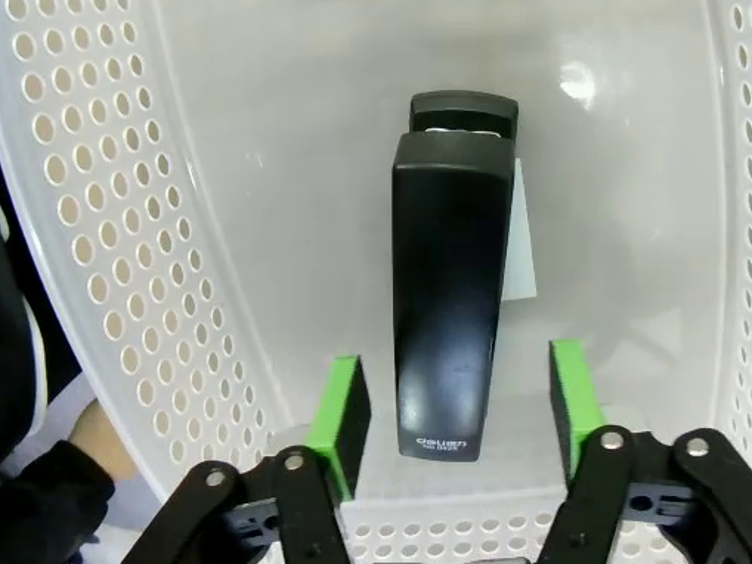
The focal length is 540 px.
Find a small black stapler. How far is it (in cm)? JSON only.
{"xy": [449, 294], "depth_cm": 13.8}
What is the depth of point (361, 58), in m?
0.164
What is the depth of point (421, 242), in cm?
13.2
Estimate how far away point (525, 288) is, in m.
0.184
